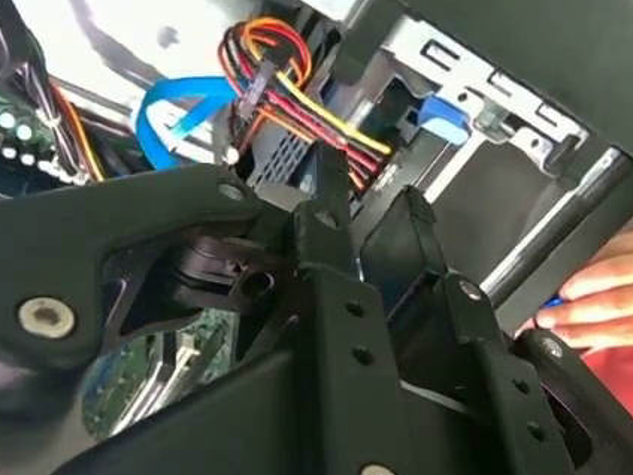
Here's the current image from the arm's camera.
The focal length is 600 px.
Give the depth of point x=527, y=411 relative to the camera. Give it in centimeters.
Roughly 8.6 cm from the viewpoint.

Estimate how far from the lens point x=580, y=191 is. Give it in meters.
The camera is 0.210 m from point x=580, y=191.

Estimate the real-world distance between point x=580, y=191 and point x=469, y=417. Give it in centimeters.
About 14.7 cm apart.

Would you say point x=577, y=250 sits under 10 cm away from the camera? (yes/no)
No

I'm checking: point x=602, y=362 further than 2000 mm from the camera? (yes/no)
No

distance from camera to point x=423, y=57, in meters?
0.165 m or so.

